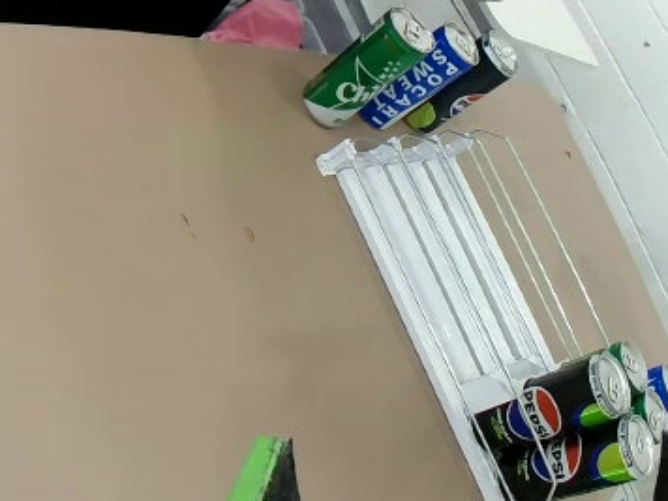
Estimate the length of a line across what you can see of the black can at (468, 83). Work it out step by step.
Actual size ≈ 14.0 cm
Edge pixels: (422, 131), (509, 43)
Apparent size = √((509 - 422)² + (131 - 43)²) = 124 px
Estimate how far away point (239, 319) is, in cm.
47.3
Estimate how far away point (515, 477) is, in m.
0.58
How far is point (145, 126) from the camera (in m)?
0.48
